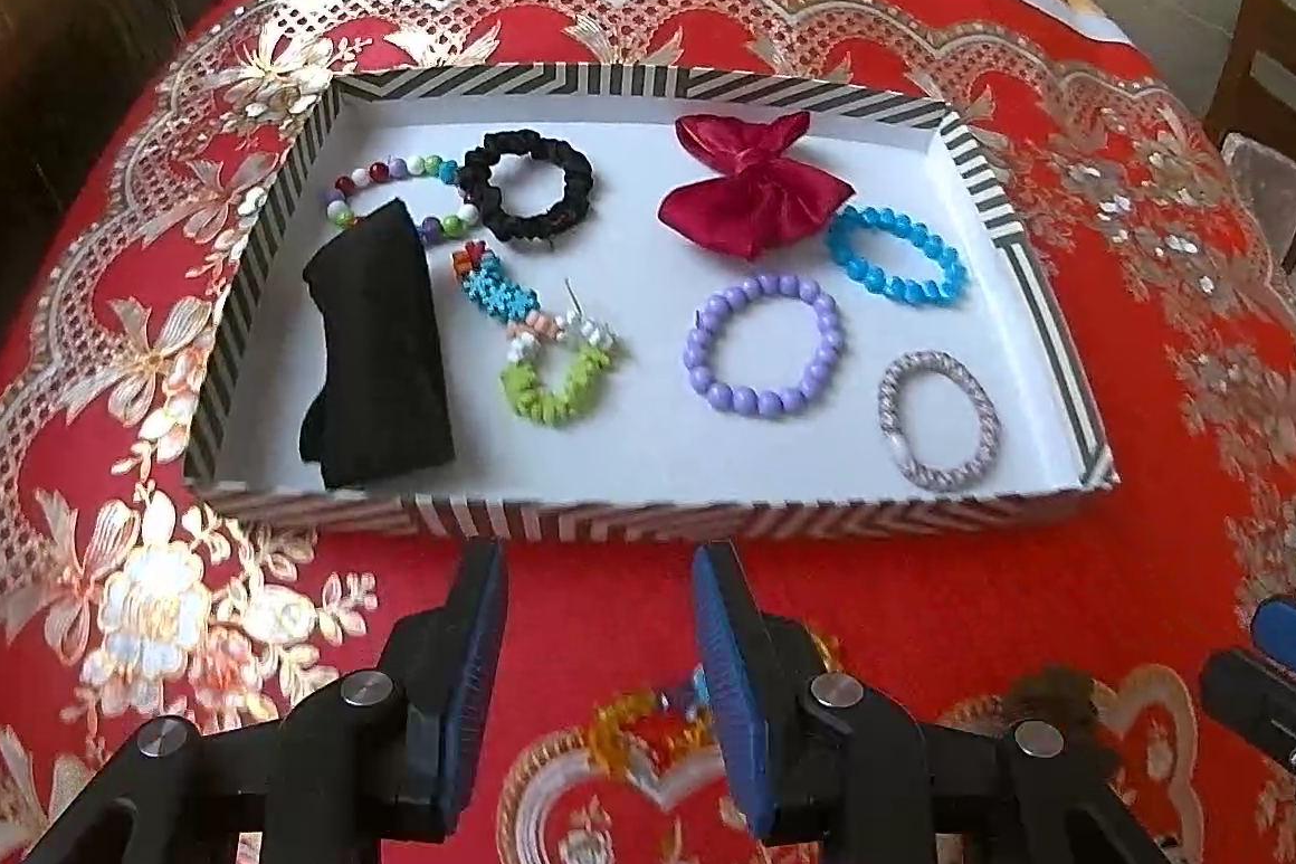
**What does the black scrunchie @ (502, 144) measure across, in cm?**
Close to 6.1 centimetres.

